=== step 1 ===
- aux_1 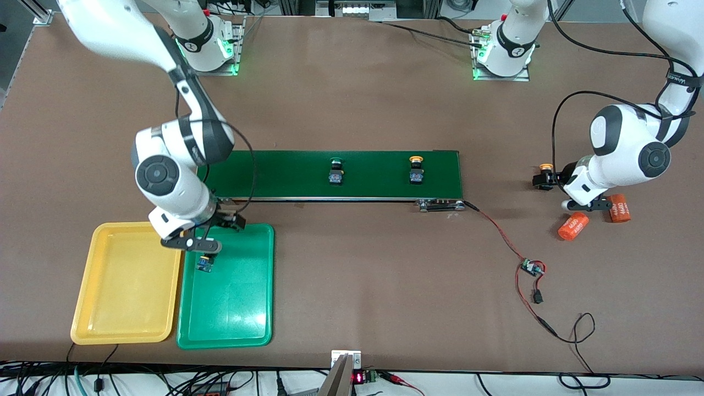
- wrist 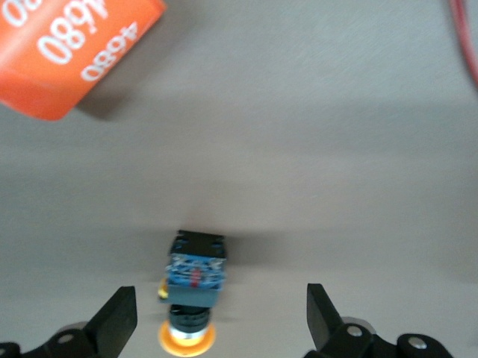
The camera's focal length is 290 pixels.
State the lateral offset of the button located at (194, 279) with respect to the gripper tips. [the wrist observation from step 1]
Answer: Left: 1.9cm.
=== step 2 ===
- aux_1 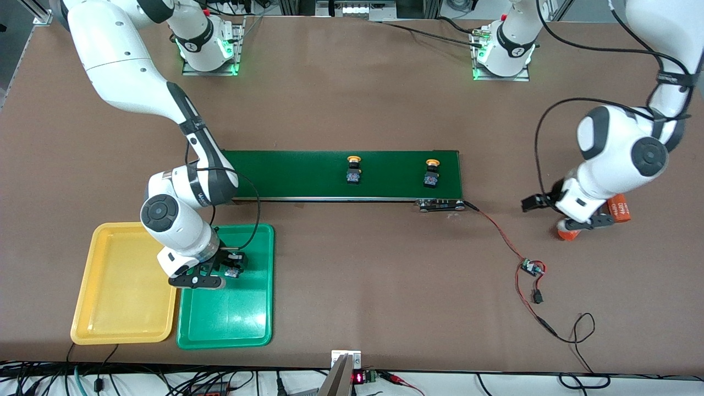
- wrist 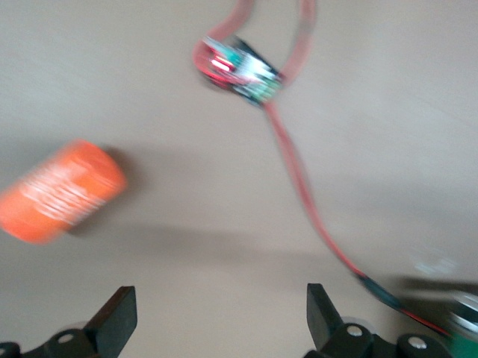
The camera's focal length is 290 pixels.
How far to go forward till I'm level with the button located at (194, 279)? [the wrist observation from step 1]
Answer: 1.8cm.
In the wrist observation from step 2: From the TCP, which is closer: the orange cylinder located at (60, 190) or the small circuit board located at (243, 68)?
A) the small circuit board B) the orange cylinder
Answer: B) the orange cylinder
